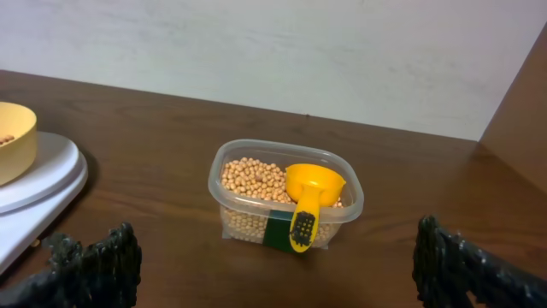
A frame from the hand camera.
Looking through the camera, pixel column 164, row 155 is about 0.410 meters away.
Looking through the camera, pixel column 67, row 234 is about 0.271 meters away.
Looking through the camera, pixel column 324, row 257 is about 0.299 meters away.
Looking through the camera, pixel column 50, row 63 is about 0.557 meters away.
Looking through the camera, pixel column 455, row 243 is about 0.074 meters away.
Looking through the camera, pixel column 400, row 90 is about 0.616 meters away.
